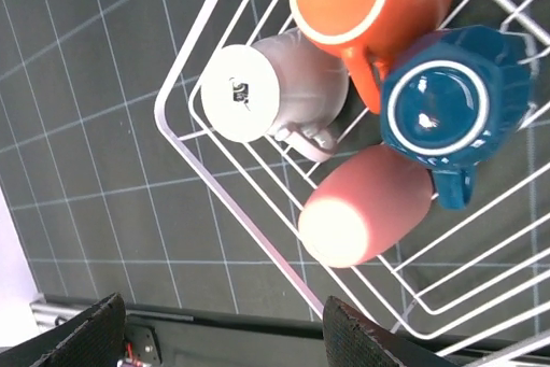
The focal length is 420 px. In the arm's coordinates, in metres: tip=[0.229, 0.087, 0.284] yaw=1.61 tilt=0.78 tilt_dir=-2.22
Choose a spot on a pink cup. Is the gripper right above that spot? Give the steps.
Pink cup: at (374, 199)
Going straight down, the gripper lands at: (394, 186)
Gap right in the image ≈ -0.005 m
Gap up in the image ≈ -0.005 m
Image right, in the arm's axes = (cos(yaw), sin(yaw)) = (cos(1.61), sin(1.61)) = (-0.039, 0.999)
Image up, in the arm's axes = (-sin(yaw), cos(yaw)) = (-0.999, -0.039)
Move = gap right * image right + gap up * image up = -0.005 * (-0.039, 0.999) + (-0.005) * (-0.999, -0.039) = (0.005, -0.005) m
New position = tip + move = (0.229, 0.087) + (0.005, -0.005) = (0.234, 0.082) m
Length of the move = sqrt(0.005^2 + (-0.005)^2) = 0.007 m
Lined up (within 0.02 m)? 0.007 < 0.02, so yes
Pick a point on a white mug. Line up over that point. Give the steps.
White mug: at (278, 86)
Going straight down, the gripper lands at: (394, 186)
Gap right in the image ≈ -0.076 m
Gap up in the image ≈ 0.062 m
Image right, in the arm's axes = (cos(yaw), sin(yaw)) = (cos(1.61), sin(1.61)) = (-0.039, 0.999)
Image up, in the arm's axes = (-sin(yaw), cos(yaw)) = (-0.999, -0.039)
Move = gap right * image right + gap up * image up = -0.076 * (-0.039, 0.999) + 0.062 * (-0.999, -0.039) = (-0.059, -0.078) m
New position = tip + move = (0.229, 0.087) + (-0.059, -0.078) = (0.170, 0.009) m
Length of the move = sqrt((-0.059)^2 + (-0.078)^2) = 0.098 m
Lined up before moving (within 0.02 m)? 0.098 >= 0.02, so no
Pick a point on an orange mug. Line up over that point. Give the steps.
Orange mug: at (362, 26)
Going straight down, the gripper lands at: (394, 186)
Gap right in the image ≈ -0.019 m
Gap up in the image ≈ 0.096 m
Image right, in the arm's axes = (cos(yaw), sin(yaw)) = (cos(1.61), sin(1.61)) = (-0.039, 0.999)
Image up, in the arm's axes = (-sin(yaw), cos(yaw)) = (-0.999, -0.039)
Move = gap right * image right + gap up * image up = -0.019 * (-0.039, 0.999) + 0.096 * (-0.999, -0.039) = (-0.095, -0.023) m
New position = tip + move = (0.229, 0.087) + (-0.095, -0.023) = (0.134, 0.064) m
Length of the move = sqrt((-0.095)^2 + (-0.023)^2) = 0.098 m
Lined up before moving (within 0.02 m)? 0.098 >= 0.02, so no
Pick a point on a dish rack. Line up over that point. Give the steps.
Dish rack: at (498, 284)
Going straight down, the gripper lands at: (394, 186)
Gap right in the image ≈ 0.072 m
Gap up in the image ≈ -0.091 m
Image right, in the arm's axes = (cos(yaw), sin(yaw)) = (cos(1.61), sin(1.61)) = (-0.039, 0.999)
Image up, in the arm's axes = (-sin(yaw), cos(yaw)) = (-0.999, -0.039)
Move = gap right * image right + gap up * image up = 0.072 * (-0.039, 0.999) + (-0.091) * (-0.999, -0.039) = (0.088, 0.075) m
New position = tip + move = (0.229, 0.087) + (0.088, 0.075) = (0.317, 0.162) m
Length of the move = sqrt(0.088^2 + 0.075^2) = 0.116 m
Lined up before moving (within 0.02 m)? 0.116 >= 0.02, so no
